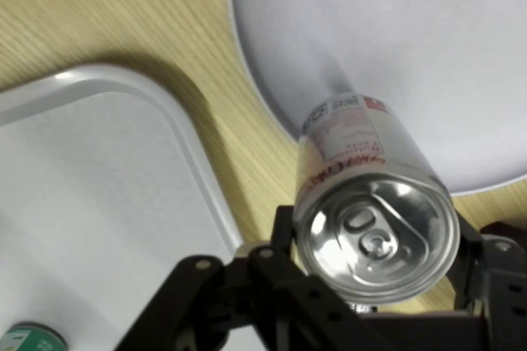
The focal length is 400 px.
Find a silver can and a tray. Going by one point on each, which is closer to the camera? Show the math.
Silver can: pixel (376, 224), depth ≈ 13.8 cm
Tray: pixel (83, 202), depth ≈ 29.6 cm
Compare the depths: 13.8 < 29.6
Answer: silver can
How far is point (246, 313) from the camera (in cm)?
11.9
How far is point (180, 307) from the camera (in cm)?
9.6
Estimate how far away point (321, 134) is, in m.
0.17
